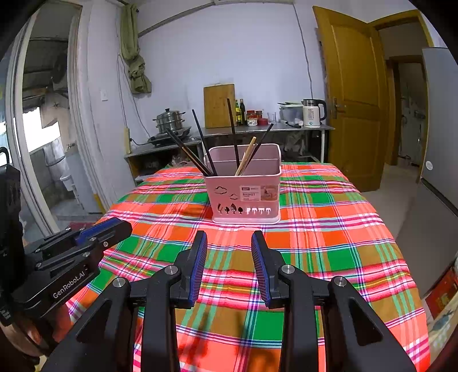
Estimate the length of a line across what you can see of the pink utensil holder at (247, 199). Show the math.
True size ≈ 13.9 cm
Opposite edges: (205, 184), (279, 184)
Size in pixels = 279 − 205 = 74 px
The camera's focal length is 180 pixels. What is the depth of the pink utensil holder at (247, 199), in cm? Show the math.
Distance = focal length × true size / size in pixels = 180 × 13.9 / 74 = 33.8 cm
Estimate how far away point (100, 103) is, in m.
1.02
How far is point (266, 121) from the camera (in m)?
1.55
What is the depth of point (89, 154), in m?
1.06
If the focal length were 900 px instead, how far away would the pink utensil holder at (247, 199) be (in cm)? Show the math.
Distance = focal length × true size / size in pixels = 900 × 13.9 / 74 = 169.1 cm
